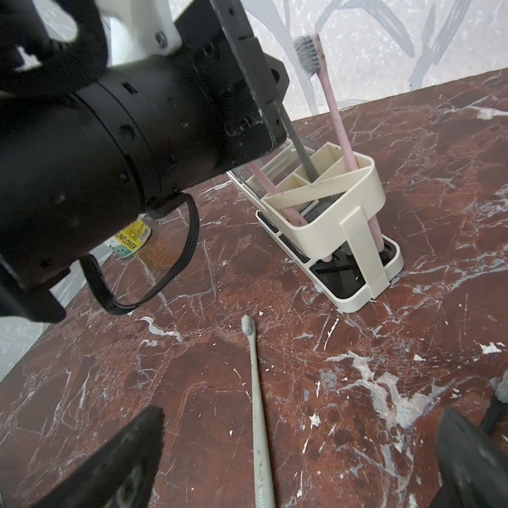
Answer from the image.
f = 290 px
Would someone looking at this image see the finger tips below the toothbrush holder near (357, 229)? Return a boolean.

True.

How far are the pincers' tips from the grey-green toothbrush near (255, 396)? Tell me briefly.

roughly 0.185 m

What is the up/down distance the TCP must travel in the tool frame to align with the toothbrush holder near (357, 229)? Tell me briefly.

Around 0.006 m up, I think.

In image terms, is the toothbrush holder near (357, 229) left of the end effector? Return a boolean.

False

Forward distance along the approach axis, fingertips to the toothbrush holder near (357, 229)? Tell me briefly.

Something like 0.144 m.

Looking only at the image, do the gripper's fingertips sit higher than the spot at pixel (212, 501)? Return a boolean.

True.

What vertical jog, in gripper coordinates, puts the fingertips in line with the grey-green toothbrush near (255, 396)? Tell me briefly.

Go 0.137 m down.

